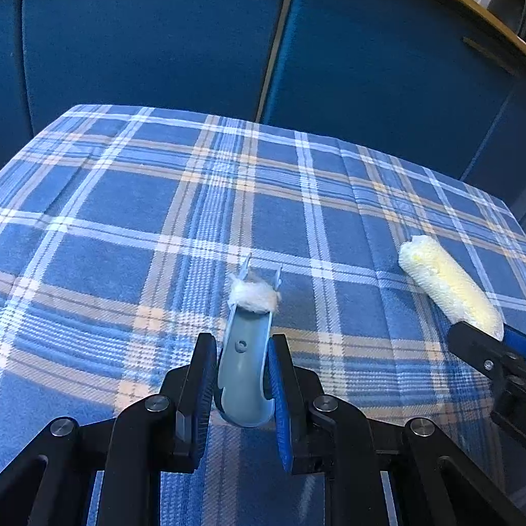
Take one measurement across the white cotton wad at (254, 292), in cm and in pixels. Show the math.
Real size ≈ 2.1 cm
Endpoints: (229, 292), (279, 292)
Apparent size = 279 - 229 = 50 px
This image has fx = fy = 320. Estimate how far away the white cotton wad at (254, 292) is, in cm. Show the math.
Depth = focal length * real size / apparent size = 320 * 2.1 / 50 = 13.4 cm
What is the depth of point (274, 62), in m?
0.387
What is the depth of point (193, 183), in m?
0.208
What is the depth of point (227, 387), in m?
0.107
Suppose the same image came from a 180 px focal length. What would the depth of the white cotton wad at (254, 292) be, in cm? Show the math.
Depth = focal length * real size / apparent size = 180 * 2.1 / 50 = 7.6 cm
